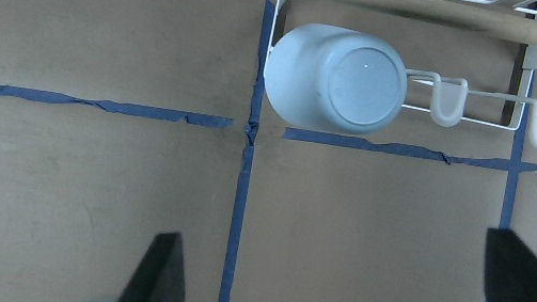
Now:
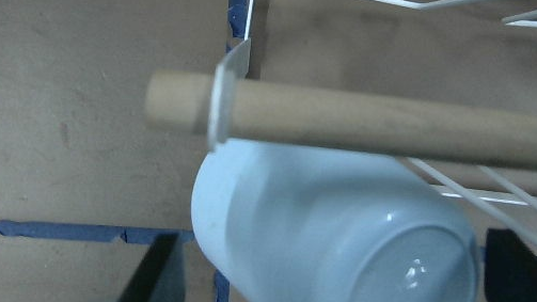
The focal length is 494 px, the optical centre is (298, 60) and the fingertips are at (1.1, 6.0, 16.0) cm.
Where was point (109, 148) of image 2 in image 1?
[184, 58]
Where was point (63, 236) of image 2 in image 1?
[146, 114]
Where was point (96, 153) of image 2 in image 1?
[175, 60]
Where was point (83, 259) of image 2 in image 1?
[157, 132]
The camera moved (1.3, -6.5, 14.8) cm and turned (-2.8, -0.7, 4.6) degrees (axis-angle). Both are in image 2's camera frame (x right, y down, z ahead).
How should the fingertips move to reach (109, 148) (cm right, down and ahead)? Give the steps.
Same point in image 1: (184, 58)
Lens distortion: small
With the camera's turn undone = (184, 58) rotated by (2.8, 0.7, -4.6) degrees = (189, 43)
Shift in y = 43 - 148 = -105 px
Pixels from centre = 43 - 60 = -17 px
Depth = (focal length * move down - pixels from centre * move ahead) / shift = (494 * (-6.5) - (-17) * 14.8) / (-105) = (-3211 - (-251.6)) / (-105) = -2959.4 / (-105) = 28.2 cm
Right of the camera = (x - centre x) * depth / focal length = (109 - 298) * 28.2 / 494 = -10.8 cm
Down from the camera = (y - centre y) * depth / focal length = (148 - 60) * 28.2 / 494 = 5.0 cm
From the fingertips = (right, down, depth) - fingertips = (-10.8, 5.0, 28.2) - (1.1, 6.0, 16.0) = (-11.9, -1.0, 12.2) cm
If I closed now, would that point be between the fingertips? no
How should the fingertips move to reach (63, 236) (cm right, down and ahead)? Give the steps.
Same point in image 1: (146, 114)
Lens distortion: small
With the camera's turn undone = (146, 114) rotated by (2.8, 0.7, -4.6) degrees = (157, 101)
Shift in y = 101 - 236 = -135 px
Pixels from centre = 101 - 60 = 41 px
Depth = (focal length * move down - pixels from centre * move ahead) / shift = (494 * (-6.5) - 41 * 14.8) / (-135) = (-3211 - 606.8) / (-135) = -3817.8 / (-135) = 28.3 cm
Right of the camera = (x - centre x) * depth / focal length = (63 - 298) * 28.3 / 494 = -13.5 cm
Down from the camera = (y - centre y) * depth / focal length = (236 - 60) * 28.3 / 494 = 10.1 cm
From the fingertips = (right, down, depth) - fingertips = (-13.5, 10.1, 28.3) - (1.1, 6.0, 16.0) = (-14.6, 4.1, 12.3) cm
If I closed now, would that point be between the fingertips? no
